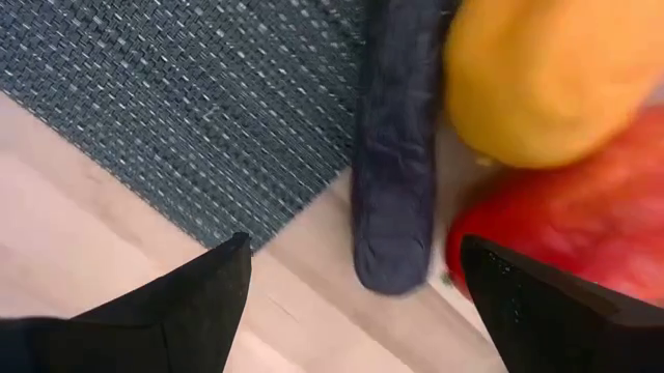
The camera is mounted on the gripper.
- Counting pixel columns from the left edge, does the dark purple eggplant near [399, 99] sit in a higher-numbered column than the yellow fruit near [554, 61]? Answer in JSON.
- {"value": "no"}
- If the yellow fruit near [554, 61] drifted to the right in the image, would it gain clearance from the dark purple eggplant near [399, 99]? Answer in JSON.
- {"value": "yes"}
